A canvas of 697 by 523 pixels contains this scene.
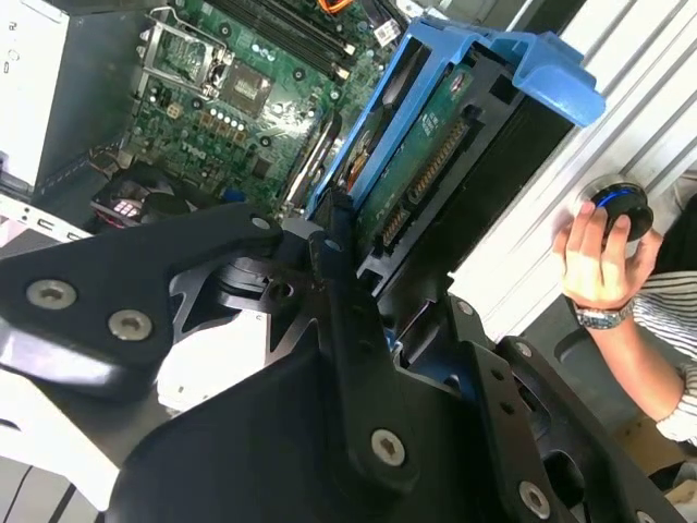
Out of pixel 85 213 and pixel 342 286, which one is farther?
pixel 85 213

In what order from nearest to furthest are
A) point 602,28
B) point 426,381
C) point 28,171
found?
point 426,381 → point 28,171 → point 602,28

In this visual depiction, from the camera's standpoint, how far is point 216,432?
0.201ft

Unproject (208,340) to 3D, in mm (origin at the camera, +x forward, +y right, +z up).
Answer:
(616, -197, -116)

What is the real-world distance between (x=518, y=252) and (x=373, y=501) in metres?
0.516

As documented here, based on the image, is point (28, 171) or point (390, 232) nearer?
point (390, 232)

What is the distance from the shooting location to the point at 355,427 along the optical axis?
0.209 feet

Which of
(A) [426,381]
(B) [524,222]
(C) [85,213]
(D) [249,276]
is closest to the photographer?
(A) [426,381]

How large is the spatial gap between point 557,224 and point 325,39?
0.334 meters

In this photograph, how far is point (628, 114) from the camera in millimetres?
440

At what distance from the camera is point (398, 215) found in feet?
0.405

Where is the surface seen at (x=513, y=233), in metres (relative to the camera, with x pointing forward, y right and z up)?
(0.516, 0.200, 0.031)

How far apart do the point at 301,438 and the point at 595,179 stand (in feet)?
1.682

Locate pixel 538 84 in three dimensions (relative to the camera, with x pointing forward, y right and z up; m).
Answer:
(0.096, 0.043, 0.039)

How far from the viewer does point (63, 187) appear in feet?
1.149

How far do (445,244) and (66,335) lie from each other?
9.4 centimetres

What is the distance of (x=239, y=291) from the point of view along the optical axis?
10.6cm

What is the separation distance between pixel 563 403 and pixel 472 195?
0.056m

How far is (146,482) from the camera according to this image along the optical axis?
0.171ft

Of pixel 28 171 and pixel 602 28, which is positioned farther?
pixel 602 28

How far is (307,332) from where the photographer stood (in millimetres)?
95

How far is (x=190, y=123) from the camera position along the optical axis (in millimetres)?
433

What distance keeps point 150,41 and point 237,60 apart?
7.5 centimetres
